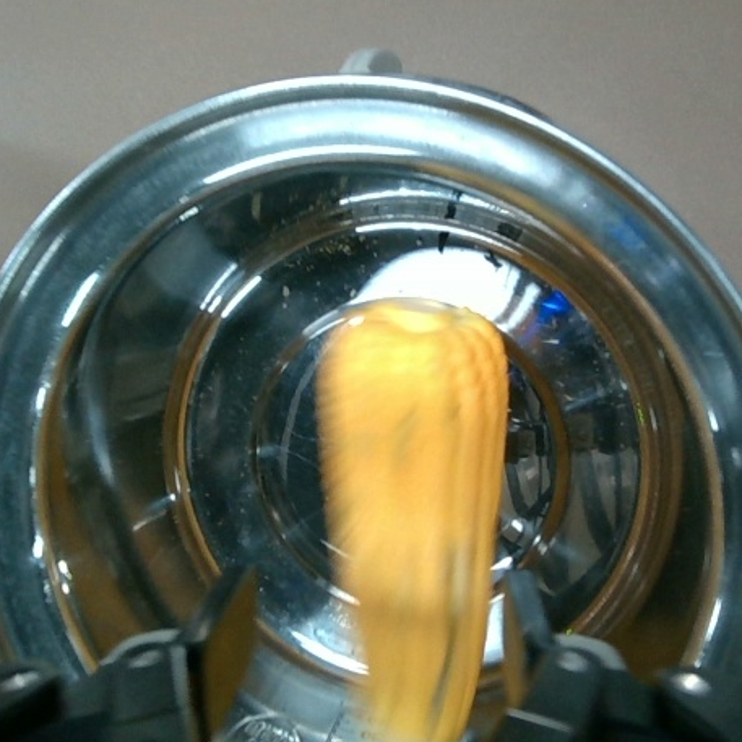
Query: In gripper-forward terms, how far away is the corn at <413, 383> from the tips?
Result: approx. 1.7cm
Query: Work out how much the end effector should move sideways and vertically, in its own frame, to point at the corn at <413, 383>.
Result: right: 0.8cm; up: 5.5cm
